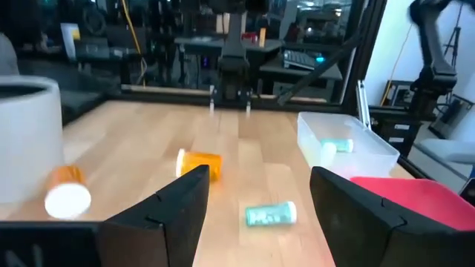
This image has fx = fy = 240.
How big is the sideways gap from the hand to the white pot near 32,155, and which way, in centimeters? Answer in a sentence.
For the fingers to line up with the white pot near 32,155, the hand should shift 27.4 centimeters to the left.
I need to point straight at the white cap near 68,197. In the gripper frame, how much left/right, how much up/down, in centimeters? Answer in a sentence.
Aligning the claw with the white cap near 68,197 in gripper coordinates takes 21.8 centimeters to the left and 11.3 centimeters down.
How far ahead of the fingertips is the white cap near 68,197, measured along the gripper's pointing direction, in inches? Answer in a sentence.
The white cap near 68,197 lies ahead of the gripper tips, along the gripper axis, by 5.8 inches.
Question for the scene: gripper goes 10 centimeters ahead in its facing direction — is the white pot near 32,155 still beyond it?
Yes
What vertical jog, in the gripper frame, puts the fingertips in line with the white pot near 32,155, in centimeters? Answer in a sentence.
The up/down offset of the white pot near 32,155 from the tool axis, in the gripper's own frame, is 7.0 centimeters down.
